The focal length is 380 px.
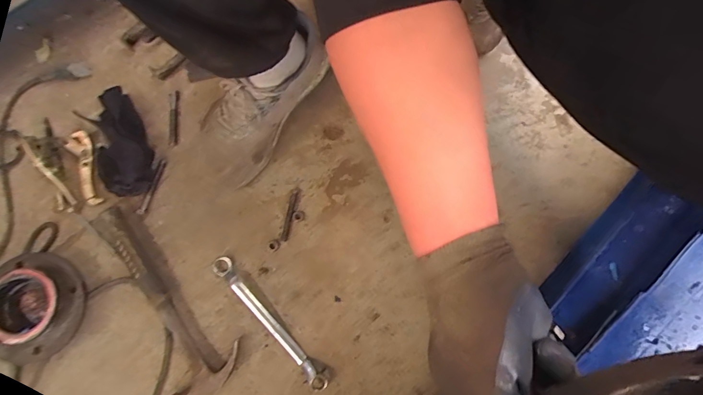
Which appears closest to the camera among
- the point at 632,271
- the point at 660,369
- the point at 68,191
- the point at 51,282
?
the point at 660,369

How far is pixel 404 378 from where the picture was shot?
57.9 centimetres

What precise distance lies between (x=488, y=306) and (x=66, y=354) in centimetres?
62.8

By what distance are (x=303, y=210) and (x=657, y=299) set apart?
461 mm

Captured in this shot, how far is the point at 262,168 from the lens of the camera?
0.62m

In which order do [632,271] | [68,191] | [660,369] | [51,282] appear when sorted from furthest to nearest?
[68,191]
[51,282]
[632,271]
[660,369]

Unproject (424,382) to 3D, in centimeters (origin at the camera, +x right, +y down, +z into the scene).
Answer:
(11.1, 28.0, 57.6)

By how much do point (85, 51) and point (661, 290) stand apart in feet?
2.97

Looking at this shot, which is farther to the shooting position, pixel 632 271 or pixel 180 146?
pixel 180 146

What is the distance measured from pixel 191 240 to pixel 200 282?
0.225 feet

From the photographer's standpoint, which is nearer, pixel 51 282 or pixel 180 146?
pixel 51 282

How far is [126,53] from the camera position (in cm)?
67.2

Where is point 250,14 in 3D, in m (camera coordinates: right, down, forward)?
(-0.107, -0.195, 0.404)

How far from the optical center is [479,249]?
0.811 feet

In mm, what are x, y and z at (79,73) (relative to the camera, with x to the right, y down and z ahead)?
(-473, -217, 661)

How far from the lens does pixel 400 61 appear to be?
0.842 ft

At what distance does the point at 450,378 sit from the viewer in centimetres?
22.6

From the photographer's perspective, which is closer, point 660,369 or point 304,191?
point 660,369

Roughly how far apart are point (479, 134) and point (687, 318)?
310 millimetres

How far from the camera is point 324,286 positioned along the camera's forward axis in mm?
602

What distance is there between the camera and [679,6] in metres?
0.30

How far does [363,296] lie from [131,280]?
368 mm

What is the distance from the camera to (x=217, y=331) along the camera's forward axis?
1.926 ft
